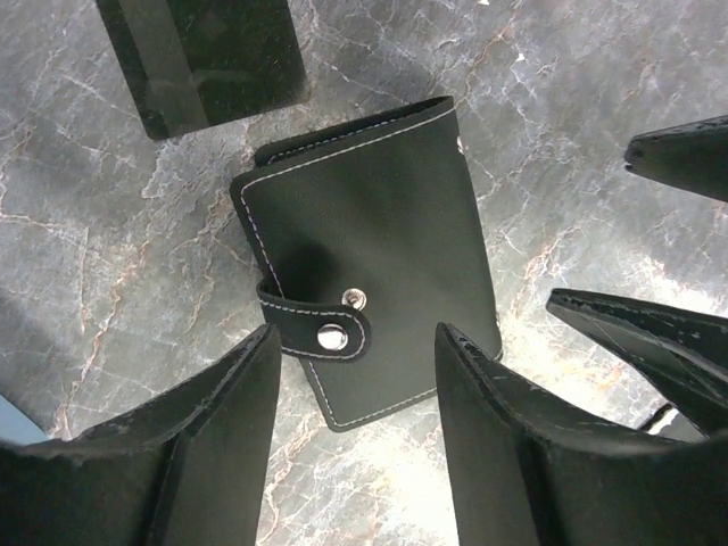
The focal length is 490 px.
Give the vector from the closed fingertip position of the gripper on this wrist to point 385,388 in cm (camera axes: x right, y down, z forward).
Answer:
(1.0, 2.4, 3.6)

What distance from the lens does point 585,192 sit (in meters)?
0.204

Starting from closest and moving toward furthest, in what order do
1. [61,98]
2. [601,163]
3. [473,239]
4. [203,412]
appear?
[203,412] → [61,98] → [473,239] → [601,163]

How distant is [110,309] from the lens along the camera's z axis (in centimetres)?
16.6

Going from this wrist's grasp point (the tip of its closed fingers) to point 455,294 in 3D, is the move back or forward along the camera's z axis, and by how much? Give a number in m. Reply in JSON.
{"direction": "forward", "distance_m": 0.033}

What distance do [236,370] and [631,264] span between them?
191 mm

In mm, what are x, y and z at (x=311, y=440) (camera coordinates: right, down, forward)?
(-22, 70, 204)

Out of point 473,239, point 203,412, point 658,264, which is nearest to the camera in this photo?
point 203,412

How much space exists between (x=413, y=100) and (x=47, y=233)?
0.128 meters

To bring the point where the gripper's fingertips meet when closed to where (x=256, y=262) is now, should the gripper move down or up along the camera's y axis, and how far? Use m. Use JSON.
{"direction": "up", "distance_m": 0.023}

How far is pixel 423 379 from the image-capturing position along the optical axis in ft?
0.619

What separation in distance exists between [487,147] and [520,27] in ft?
0.140

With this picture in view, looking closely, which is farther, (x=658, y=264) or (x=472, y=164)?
(x=658, y=264)

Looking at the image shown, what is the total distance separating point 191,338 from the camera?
0.177 meters

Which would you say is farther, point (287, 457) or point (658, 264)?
point (658, 264)

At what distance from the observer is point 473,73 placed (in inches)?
6.92

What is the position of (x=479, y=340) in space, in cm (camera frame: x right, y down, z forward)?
(4.5, 2.7, 19.3)

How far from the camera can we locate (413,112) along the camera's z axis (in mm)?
172

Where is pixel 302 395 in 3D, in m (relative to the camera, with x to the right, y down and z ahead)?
(-0.025, 0.049, 0.196)

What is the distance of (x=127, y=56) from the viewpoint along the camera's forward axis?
0.476 feet

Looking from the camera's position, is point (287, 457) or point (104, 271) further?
point (287, 457)

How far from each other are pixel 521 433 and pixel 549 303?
0.074 m

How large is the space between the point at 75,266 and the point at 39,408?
2.12 inches

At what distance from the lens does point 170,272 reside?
6.60 inches

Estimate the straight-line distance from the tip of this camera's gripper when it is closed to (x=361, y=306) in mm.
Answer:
23

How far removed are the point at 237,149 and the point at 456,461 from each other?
11.6 centimetres

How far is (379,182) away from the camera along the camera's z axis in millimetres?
160
